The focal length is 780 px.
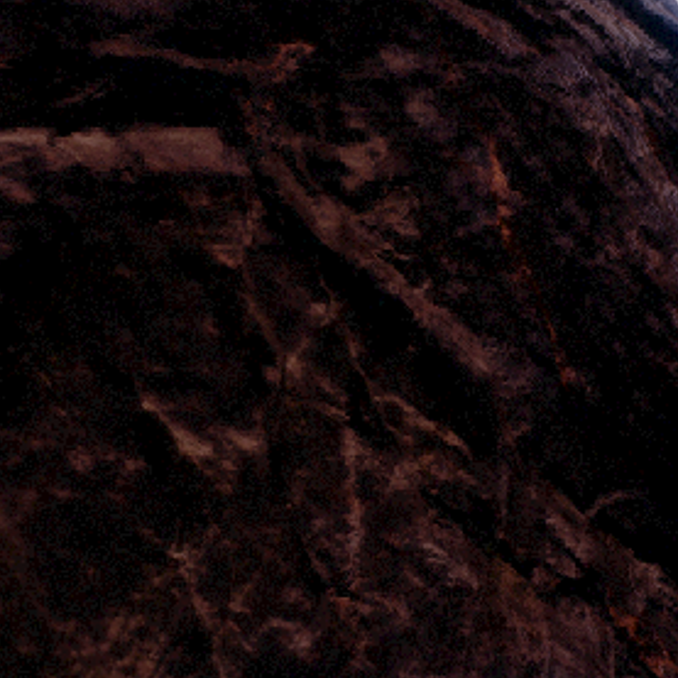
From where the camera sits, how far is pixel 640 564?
1103 millimetres

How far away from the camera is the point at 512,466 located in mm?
1091

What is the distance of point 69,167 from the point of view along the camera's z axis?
3.60 ft

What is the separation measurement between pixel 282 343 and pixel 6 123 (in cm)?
52

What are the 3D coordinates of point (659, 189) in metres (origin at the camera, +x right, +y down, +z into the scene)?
(0.61, -0.27, 1.70)

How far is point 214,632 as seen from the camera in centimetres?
74

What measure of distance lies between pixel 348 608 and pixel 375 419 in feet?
0.90

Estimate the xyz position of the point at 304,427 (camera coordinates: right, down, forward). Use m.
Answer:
(-0.05, 0.11, 0.96)

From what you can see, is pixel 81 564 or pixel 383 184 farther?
pixel 383 184

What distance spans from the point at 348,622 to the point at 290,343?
38cm

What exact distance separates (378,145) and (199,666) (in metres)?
0.96

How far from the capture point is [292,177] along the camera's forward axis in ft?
4.16

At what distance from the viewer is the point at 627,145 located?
5.68 ft

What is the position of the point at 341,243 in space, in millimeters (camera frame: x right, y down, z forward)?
(-4, -133, 1214)

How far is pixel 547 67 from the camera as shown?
5.84 ft

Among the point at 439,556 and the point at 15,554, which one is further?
the point at 439,556

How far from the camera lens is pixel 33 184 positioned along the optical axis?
1050 millimetres

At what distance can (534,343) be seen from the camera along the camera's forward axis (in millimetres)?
1269

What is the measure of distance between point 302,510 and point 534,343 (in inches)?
21.5

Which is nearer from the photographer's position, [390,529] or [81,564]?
[81,564]

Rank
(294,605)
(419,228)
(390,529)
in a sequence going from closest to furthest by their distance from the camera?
(294,605)
(390,529)
(419,228)

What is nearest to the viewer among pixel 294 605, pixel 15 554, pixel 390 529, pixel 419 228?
pixel 15 554

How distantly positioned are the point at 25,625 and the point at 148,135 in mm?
782
